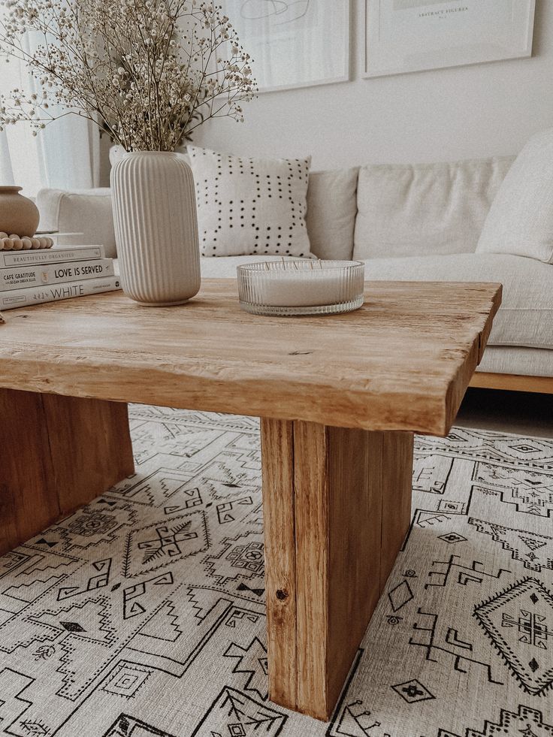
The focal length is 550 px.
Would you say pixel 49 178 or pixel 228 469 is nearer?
pixel 228 469

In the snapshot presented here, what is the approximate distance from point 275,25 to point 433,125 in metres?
0.89

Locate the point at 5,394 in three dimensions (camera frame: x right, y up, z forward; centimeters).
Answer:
(-49, -5, 99)

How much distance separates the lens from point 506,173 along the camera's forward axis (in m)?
2.11

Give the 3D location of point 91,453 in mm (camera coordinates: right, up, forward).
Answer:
(-406, -186, 1203)

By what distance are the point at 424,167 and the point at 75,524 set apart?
6.25ft

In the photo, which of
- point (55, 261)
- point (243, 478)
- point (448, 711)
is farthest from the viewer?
point (243, 478)

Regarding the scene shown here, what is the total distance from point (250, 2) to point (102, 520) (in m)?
2.52

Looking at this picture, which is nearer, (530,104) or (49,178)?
(530,104)

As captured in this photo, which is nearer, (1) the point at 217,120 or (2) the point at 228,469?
(2) the point at 228,469

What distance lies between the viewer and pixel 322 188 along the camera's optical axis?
7.76 feet

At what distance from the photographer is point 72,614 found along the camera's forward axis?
33.4 inches

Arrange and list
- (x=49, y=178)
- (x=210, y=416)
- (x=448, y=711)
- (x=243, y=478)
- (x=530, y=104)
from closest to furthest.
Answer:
(x=448, y=711)
(x=243, y=478)
(x=210, y=416)
(x=530, y=104)
(x=49, y=178)

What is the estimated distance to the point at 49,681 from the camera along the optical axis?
716mm

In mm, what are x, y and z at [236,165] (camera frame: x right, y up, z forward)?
(-164, 828, 2242)

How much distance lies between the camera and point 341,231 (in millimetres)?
2346

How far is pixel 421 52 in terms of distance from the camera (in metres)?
2.38

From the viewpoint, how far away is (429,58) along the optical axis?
7.81 ft

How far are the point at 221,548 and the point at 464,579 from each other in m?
0.43

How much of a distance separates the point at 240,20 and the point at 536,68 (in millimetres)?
1368

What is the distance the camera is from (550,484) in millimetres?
1228

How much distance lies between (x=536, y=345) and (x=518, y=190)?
0.56 metres

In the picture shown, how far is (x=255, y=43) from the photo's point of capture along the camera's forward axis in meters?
2.63
